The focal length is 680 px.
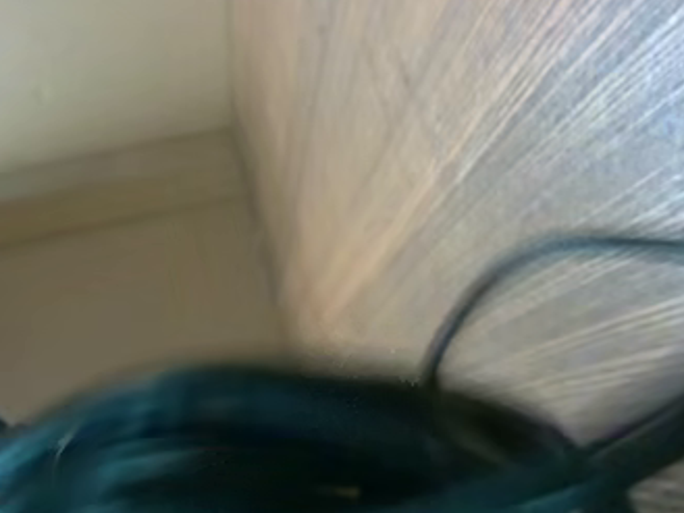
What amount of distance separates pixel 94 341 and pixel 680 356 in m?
0.845

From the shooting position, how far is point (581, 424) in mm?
254

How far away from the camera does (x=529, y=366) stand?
280 millimetres

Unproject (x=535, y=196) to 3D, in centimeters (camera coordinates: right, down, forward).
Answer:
(6.9, -2.1, 24.8)

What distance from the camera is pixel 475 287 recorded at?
0.314m

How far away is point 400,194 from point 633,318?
0.607 ft

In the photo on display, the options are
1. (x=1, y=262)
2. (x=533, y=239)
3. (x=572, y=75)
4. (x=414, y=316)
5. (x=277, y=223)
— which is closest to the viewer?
(x=572, y=75)

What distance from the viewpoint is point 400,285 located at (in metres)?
0.415

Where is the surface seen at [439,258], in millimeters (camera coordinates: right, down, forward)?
(49, 1, 347)

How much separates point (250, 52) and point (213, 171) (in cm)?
30.3

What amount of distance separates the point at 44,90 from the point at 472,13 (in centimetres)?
67.4

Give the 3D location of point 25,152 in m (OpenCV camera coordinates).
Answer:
(-0.432, -0.142, 0.893)

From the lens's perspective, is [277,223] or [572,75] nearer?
[572,75]

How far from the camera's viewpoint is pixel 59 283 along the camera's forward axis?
92.6 cm

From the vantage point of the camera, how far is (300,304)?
0.769m

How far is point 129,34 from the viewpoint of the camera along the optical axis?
746mm

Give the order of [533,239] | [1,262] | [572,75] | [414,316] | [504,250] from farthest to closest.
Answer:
[1,262], [414,316], [504,250], [533,239], [572,75]

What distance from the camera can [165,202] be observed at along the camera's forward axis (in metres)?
0.963

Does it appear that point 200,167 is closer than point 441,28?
No

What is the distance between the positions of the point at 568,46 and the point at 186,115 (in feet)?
2.560

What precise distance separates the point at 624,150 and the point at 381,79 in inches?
7.53

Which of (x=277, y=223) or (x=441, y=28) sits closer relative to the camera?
(x=441, y=28)

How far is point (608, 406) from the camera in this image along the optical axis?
0.233 m
